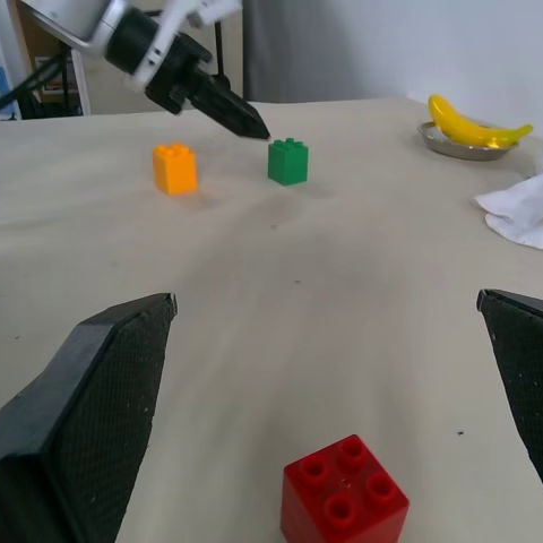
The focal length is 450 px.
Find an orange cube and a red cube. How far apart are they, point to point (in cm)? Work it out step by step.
Orange cube: at (173, 163), depth ≈ 42.0 cm
Red cube: at (342, 498), depth ≈ 14.0 cm
Gap in the image plane ≈ 22.0 cm
Depth gap = 42.0 - 14.0 = 28.0 cm
Total distance = √(gap in the image plane² + depth gap²) = √(22.0² + 28.0²) = 35.6 cm
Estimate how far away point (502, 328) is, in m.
0.093
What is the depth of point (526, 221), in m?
0.423
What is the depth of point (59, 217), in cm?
37.5
